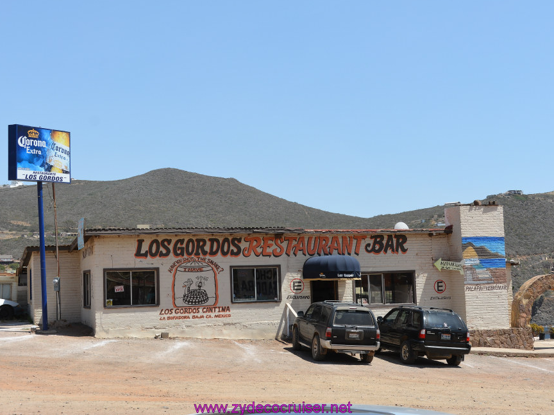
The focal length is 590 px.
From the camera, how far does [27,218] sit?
228ft

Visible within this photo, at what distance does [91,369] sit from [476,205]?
17.3m

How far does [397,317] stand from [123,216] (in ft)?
164

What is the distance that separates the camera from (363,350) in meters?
18.2

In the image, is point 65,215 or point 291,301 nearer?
point 291,301

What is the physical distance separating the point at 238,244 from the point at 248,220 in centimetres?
4399

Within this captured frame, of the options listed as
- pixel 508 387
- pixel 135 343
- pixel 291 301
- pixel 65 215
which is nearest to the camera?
pixel 508 387

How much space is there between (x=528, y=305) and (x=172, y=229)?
50.0 feet

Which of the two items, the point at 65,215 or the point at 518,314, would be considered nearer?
the point at 518,314

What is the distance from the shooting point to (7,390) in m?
12.6

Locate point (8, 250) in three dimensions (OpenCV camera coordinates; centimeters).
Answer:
(-2673, 430, 5847)

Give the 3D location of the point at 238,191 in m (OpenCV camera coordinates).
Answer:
(-5.25, -2.12, 79.64)

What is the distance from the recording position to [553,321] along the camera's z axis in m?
50.7

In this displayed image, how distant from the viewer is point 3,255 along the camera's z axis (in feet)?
189

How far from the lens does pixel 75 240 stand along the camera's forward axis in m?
23.2

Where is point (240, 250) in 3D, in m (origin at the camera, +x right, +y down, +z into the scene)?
(-1.46, 1.71, 23.36)

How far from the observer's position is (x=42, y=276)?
23033mm

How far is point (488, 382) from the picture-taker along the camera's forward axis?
53.4 feet

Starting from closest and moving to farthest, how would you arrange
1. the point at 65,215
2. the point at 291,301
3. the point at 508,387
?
the point at 508,387 → the point at 291,301 → the point at 65,215

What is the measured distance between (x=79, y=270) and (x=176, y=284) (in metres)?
5.89

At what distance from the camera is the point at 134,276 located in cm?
2215

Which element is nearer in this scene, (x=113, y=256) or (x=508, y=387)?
(x=508, y=387)

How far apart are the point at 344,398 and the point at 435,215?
4946 cm
